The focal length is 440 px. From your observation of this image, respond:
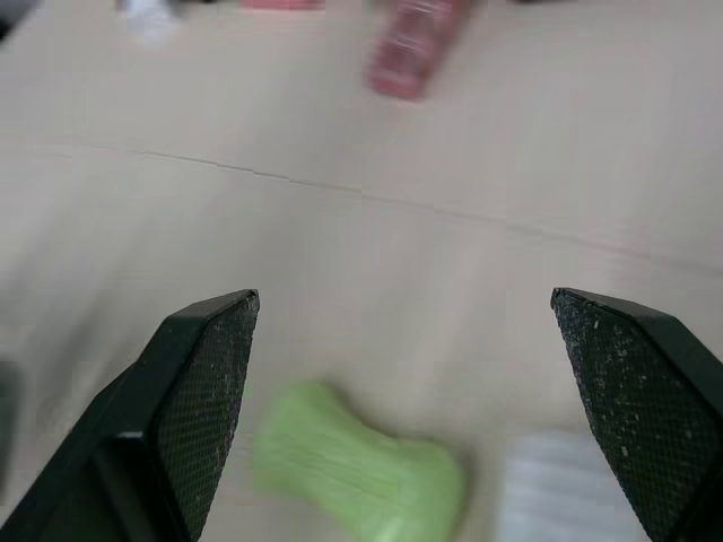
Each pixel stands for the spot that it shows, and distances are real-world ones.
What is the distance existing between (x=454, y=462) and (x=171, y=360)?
126 millimetres

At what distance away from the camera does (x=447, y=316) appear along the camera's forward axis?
194mm

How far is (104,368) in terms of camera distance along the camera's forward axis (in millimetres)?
262

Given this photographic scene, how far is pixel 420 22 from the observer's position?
249 millimetres

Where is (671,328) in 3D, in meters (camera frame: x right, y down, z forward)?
(0.050, 0.009, 0.071)

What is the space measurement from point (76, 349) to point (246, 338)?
24.9cm

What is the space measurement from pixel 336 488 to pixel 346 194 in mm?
156

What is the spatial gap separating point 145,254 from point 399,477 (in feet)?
0.757

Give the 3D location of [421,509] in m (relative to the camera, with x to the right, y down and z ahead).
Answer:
(0.020, 0.081, 0.150)

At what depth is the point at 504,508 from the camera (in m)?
0.153

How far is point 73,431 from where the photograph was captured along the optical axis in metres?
0.056

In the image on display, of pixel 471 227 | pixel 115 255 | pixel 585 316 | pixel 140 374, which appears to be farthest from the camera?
pixel 115 255

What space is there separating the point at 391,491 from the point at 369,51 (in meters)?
0.268

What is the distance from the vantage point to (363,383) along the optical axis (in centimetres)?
19.7

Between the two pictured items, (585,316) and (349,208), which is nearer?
(585,316)

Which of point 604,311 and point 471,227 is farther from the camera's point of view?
point 471,227

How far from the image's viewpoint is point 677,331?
0.229ft

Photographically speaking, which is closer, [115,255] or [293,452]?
[293,452]

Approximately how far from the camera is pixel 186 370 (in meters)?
0.063

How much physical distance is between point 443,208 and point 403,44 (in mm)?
103

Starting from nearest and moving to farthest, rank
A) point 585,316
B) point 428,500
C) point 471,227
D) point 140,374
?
point 140,374
point 585,316
point 428,500
point 471,227

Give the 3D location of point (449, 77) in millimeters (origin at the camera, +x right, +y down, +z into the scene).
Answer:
(51, -117, 263)

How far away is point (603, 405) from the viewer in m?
0.081
